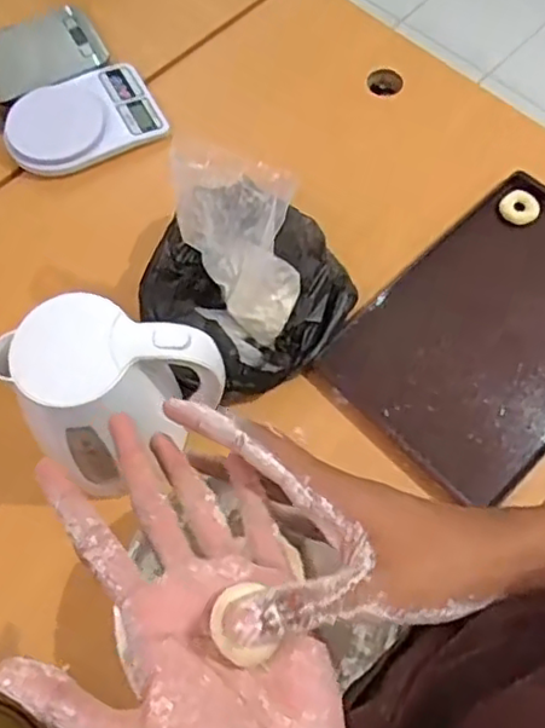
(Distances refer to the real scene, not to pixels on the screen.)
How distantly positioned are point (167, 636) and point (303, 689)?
63mm

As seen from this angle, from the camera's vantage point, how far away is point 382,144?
1000 mm

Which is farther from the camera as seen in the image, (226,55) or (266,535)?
(226,55)

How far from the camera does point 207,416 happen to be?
375mm

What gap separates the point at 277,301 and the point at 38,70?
512mm

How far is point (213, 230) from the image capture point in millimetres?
699

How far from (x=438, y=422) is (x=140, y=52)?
69.1 cm

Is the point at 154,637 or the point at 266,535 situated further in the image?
the point at 266,535

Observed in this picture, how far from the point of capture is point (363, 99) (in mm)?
977

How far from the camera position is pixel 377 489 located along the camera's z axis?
1.184ft

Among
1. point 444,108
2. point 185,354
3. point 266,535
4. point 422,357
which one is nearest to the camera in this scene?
point 266,535

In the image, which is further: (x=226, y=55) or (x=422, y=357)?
(x=226, y=55)

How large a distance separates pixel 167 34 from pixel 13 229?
1.235 ft

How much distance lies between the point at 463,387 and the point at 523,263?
0.192 metres

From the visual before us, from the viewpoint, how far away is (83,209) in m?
0.901

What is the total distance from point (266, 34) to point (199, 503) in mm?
781

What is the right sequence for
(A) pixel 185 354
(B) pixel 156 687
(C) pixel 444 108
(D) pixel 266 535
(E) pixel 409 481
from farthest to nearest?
(C) pixel 444 108 > (E) pixel 409 481 > (A) pixel 185 354 > (D) pixel 266 535 > (B) pixel 156 687

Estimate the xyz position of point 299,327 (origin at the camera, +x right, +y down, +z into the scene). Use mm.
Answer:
(29, -40, 796)

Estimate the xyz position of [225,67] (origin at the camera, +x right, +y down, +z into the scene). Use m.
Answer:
(-0.064, -0.406, 0.977)

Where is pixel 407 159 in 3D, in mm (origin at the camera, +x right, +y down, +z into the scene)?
(187, -283, 1003)

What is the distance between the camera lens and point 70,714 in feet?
0.981

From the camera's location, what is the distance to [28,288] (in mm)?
862

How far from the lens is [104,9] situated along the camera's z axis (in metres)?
1.028
